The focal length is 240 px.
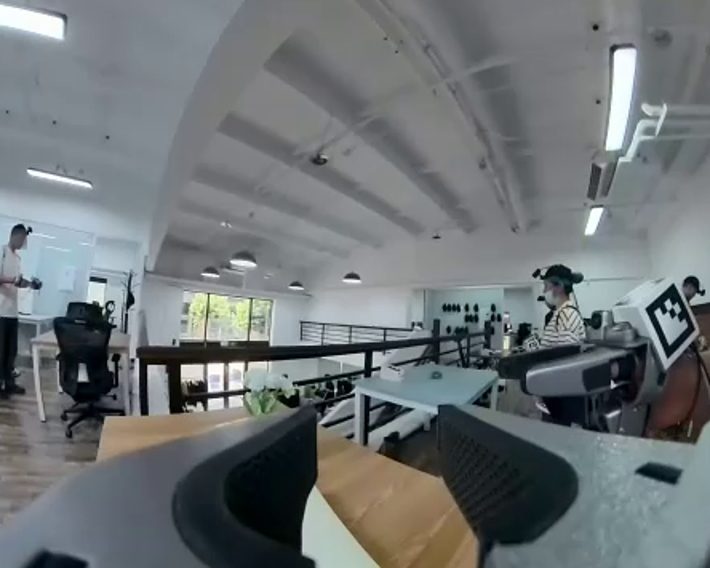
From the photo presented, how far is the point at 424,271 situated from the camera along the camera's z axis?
21.254 feet

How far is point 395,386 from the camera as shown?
5.283 feet

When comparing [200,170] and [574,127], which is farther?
[200,170]

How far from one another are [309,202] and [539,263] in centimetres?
556.3

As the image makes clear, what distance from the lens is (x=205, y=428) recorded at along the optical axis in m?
0.771

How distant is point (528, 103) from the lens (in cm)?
186.9

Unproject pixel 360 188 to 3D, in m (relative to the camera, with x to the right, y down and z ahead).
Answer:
(0.096, -1.968, 4.759)

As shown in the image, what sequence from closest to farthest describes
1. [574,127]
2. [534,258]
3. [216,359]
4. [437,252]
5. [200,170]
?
[216,359] < [574,127] < [200,170] < [534,258] < [437,252]

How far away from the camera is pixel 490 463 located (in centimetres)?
5.6

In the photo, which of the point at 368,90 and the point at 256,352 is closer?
the point at 256,352

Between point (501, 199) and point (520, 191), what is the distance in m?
0.397

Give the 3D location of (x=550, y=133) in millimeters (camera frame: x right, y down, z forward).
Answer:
(2374, -1902, 2154)

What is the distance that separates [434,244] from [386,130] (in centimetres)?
404.3

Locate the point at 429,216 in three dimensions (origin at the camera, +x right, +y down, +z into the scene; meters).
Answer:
(1.827, -1.685, 5.699)

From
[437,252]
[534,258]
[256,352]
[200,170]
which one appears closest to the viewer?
[256,352]

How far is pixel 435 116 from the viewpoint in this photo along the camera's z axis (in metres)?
2.517

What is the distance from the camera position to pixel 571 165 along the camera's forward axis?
2541mm

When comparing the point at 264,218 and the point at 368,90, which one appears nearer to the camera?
the point at 368,90

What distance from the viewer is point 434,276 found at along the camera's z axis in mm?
6302

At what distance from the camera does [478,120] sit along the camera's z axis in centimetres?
227.6

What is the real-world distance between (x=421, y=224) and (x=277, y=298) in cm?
461.8

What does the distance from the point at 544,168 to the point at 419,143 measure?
197.0 centimetres

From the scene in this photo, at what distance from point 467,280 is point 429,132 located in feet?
13.162
